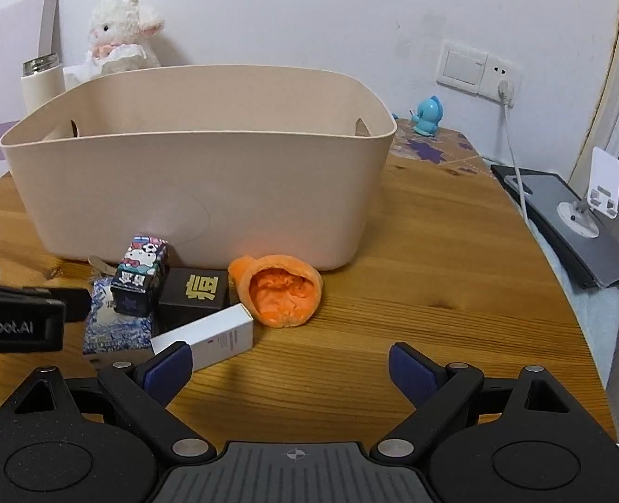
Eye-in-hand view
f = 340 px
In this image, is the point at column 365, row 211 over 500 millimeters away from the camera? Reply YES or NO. NO
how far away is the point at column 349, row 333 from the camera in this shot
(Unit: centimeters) 23.3 centimeters
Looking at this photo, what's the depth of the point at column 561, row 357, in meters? 0.229 meters
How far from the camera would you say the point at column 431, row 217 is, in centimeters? 36.0 centimeters
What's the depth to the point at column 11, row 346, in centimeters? 8.4 centimeters
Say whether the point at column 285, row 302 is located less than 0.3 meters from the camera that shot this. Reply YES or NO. YES
